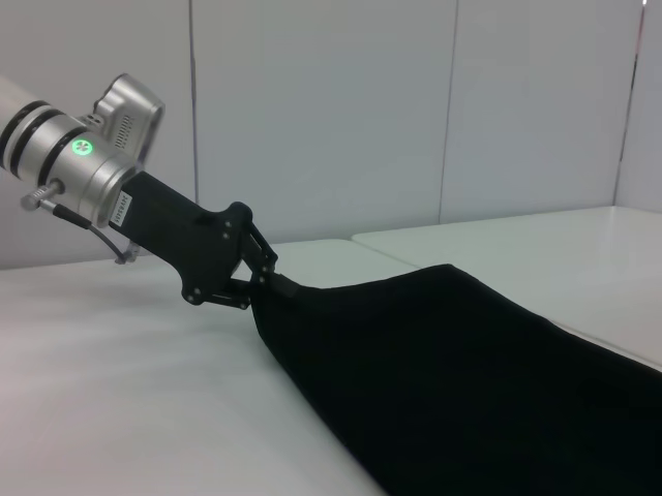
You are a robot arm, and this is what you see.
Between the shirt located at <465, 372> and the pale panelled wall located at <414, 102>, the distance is 0.543 metres.
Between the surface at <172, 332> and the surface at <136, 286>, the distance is 0.134 metres.
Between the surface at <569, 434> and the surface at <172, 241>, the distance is 0.310 metres.
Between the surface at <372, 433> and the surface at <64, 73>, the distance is 0.530 metres.
